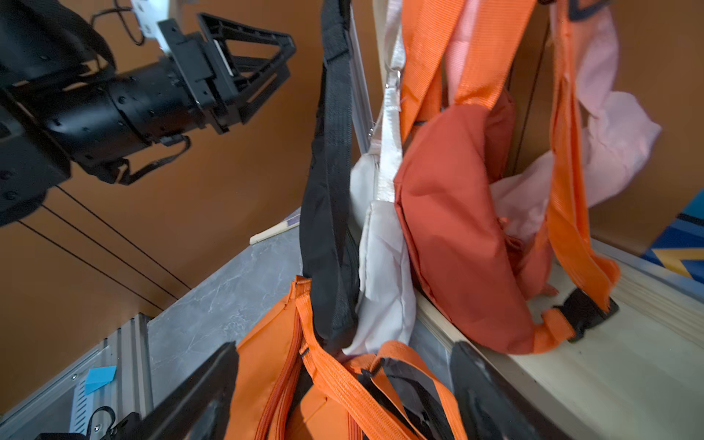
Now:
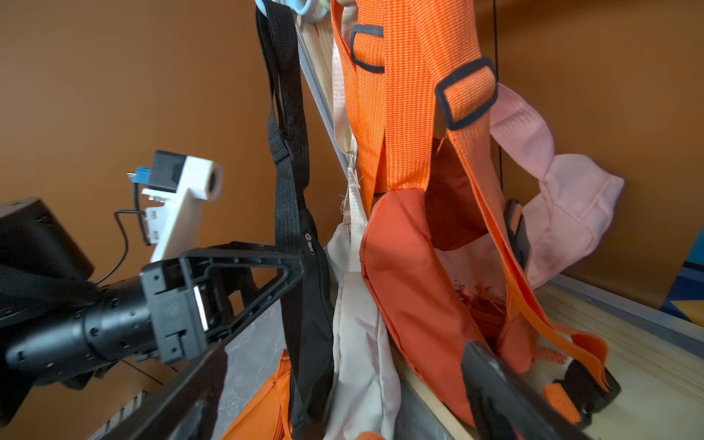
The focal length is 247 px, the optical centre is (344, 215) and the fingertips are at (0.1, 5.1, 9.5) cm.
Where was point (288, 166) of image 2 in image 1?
[344, 65]
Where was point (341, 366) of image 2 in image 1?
[368, 285]
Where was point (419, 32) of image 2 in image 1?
out of view
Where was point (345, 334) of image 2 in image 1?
[373, 256]
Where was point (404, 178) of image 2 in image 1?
[474, 91]
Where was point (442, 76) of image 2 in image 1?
out of view
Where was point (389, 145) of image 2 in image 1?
[471, 48]
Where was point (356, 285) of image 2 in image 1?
[385, 212]
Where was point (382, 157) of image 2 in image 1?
[438, 72]
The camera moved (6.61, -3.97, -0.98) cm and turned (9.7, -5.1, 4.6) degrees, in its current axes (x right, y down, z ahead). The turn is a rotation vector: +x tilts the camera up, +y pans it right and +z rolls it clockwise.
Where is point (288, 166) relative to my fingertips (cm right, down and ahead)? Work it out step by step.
In image 1: (344, 65)
Lens distortion: small
With the camera's turn undone = (344, 65) rotated by (-9.7, 5.1, -4.6) degrees = (356, 117)
Parallax in x = 356 - 288 = 68 px
Pixels from centre = 356 - 344 = 12 px
Depth = (focal length * move right - pixels from centre * move ahead) / parallax = (247 * 6.61 - 12 * (-0.98)) / 68 = (1632.67 - (-11.76)) / 68 = 1644.43 / 68 = 24.2 cm
Right of the camera: about -5.5 cm
Down from the camera: about -4.4 cm
Offset = (right, down, depth) - fingertips = (-5.5, -4.4, 24.2) - (0.1, 5.1, 9.5) = (-5.6, -9.5, 14.7) cm
Between the fingers? no
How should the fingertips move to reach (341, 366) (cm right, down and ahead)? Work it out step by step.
In image 1: (368, 285)
Lens distortion: small
With the camera's turn undone = (368, 285) rotated by (-9.7, 5.1, -4.6) degrees = (401, 331)
Parallax in x = 401 - 341 = 60 px
Pixels from centre = 401 - 344 = 57 px
Depth = (focal length * move right - pixels from centre * move ahead) / parallax = (247 * 6.61 - 57 * (-0.98)) / 60 = (1632.67 - (-55.86)) / 60 = 1688.53 / 60 = 28.1 cm
Right of the camera: about -0.4 cm
Down from the camera: about 16.1 cm
Offset = (right, down, depth) - fingertips = (-0.4, 16.1, 28.1) - (0.1, 5.1, 9.5) = (-0.5, 11.0, 18.6) cm
Between the fingers? no
